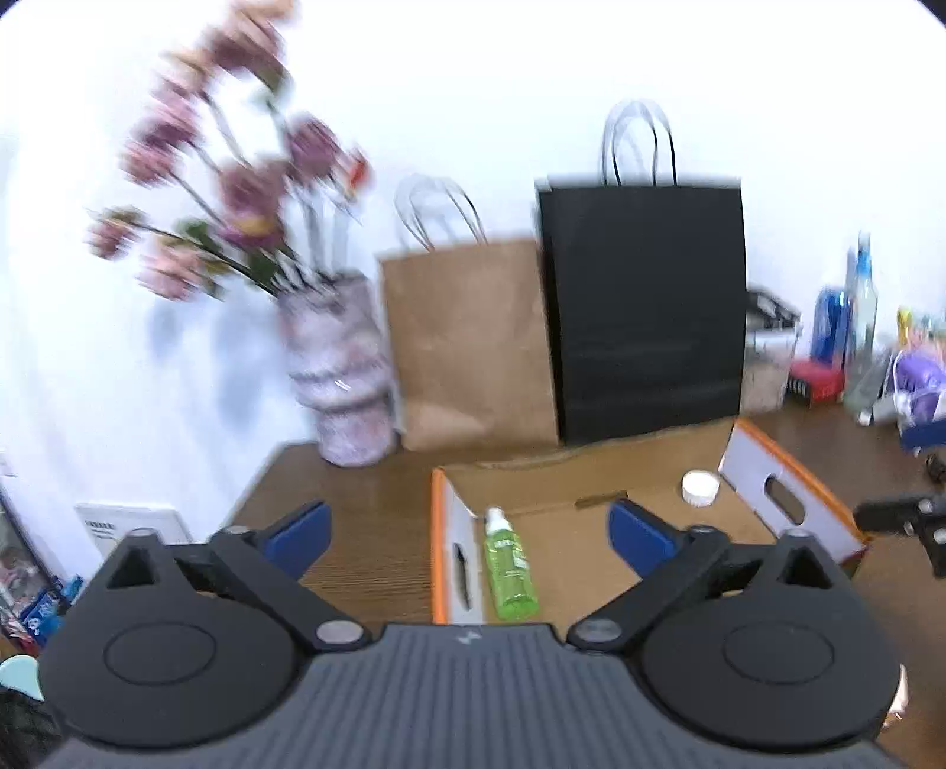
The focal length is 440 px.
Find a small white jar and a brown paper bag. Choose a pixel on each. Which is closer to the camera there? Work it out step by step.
Small white jar: at (699, 487), depth ~ 41.0 cm
Brown paper bag: at (467, 343), depth ~ 55.7 cm
Comparison: 41.0 < 55.7
Answer: small white jar
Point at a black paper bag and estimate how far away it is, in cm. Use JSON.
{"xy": [645, 308], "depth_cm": 49.1}
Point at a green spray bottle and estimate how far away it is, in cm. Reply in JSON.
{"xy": [509, 568], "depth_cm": 34.1}
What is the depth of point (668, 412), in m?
0.537
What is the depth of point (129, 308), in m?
0.603
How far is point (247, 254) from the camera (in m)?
0.452
